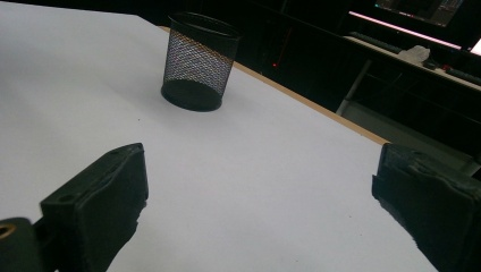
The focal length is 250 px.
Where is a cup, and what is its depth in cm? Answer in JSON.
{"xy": [204, 39], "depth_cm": 26.3}
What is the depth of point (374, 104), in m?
1.565
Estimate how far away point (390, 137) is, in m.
1.561
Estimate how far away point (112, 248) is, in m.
0.067
